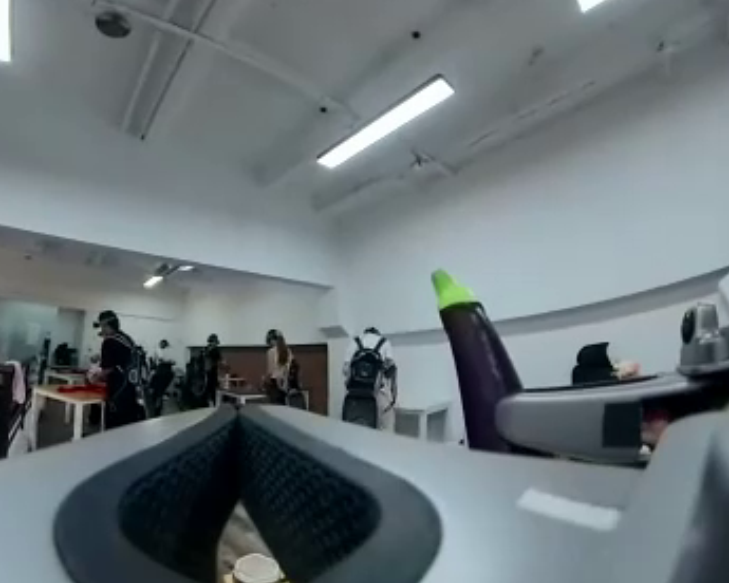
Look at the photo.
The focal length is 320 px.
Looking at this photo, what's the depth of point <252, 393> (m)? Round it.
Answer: Approximately 4.23 m.
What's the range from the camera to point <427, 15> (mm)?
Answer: Approximately 2045 mm.
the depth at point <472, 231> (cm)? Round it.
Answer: Approximately 359 cm.
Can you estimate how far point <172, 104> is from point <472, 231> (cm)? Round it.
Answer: Approximately 331 cm.
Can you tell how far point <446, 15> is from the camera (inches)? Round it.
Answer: Approximately 81 in.
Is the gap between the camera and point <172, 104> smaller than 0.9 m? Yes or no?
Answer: No.
